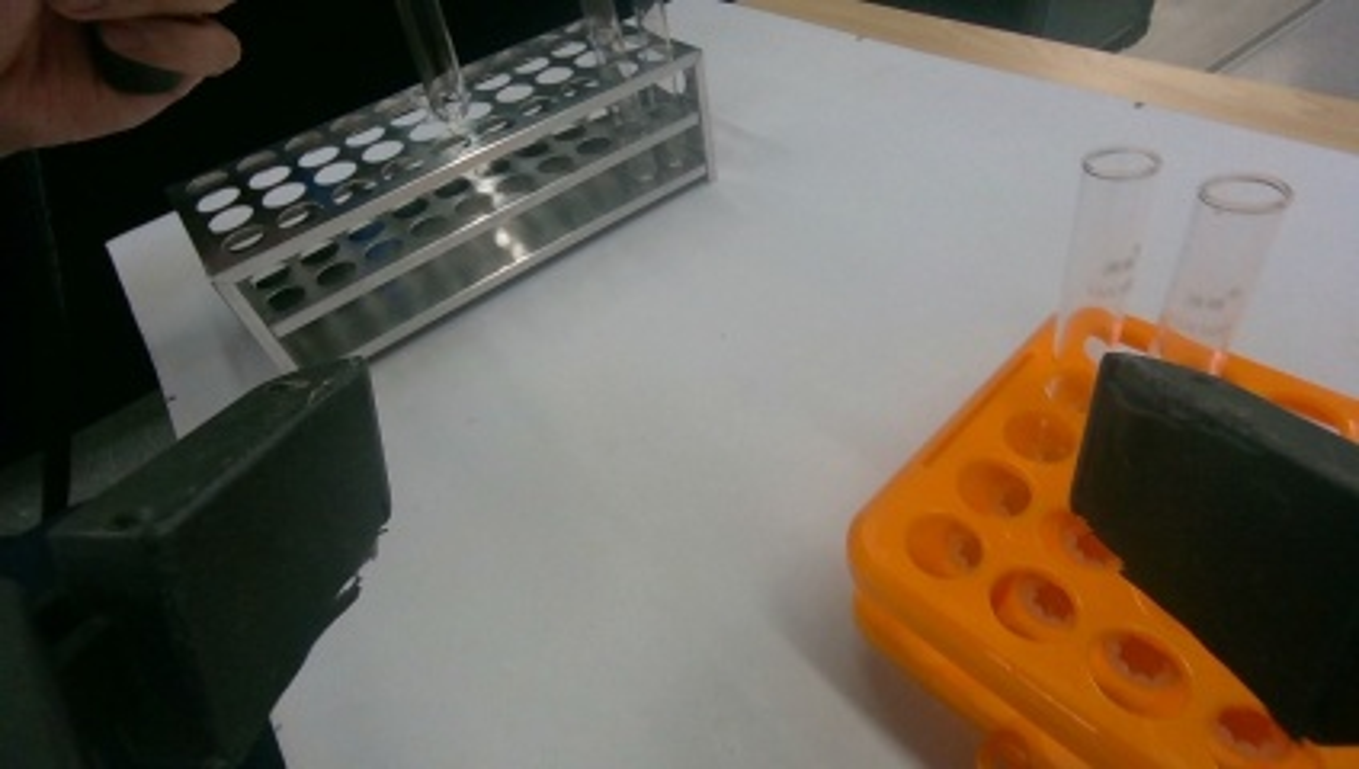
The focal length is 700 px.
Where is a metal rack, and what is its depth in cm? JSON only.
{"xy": [318, 267], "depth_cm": 31.1}
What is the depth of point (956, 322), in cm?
29.1
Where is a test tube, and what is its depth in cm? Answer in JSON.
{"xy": [1242, 200], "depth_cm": 13.9}
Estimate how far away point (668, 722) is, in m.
0.20
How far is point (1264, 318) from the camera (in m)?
0.27
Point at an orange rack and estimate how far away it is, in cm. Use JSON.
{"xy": [1001, 610], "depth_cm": 15.9}
